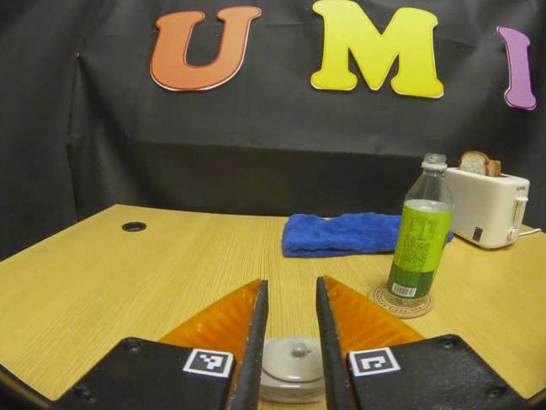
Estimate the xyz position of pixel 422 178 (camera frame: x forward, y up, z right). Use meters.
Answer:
(0.250, 0.028, 0.157)

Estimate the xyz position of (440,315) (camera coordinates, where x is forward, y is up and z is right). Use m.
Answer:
(0.251, -0.157, 0.193)

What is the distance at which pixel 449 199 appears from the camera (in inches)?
9.36

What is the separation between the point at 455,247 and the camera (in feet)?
1.417

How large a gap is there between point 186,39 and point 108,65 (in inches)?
9.81

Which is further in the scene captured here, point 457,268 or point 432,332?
point 457,268

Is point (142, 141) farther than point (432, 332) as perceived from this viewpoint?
Yes

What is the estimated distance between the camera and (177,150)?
628 millimetres

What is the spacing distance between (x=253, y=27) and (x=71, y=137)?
24.72 inches

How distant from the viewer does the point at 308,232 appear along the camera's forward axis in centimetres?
48.0

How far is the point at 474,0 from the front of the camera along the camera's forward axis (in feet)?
1.302

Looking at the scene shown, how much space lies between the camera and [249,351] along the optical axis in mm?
82

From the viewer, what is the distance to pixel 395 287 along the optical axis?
275mm

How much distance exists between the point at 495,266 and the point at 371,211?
341 millimetres

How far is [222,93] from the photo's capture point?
0.592 metres

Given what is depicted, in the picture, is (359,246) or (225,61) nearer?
(359,246)

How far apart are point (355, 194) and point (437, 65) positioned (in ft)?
1.434
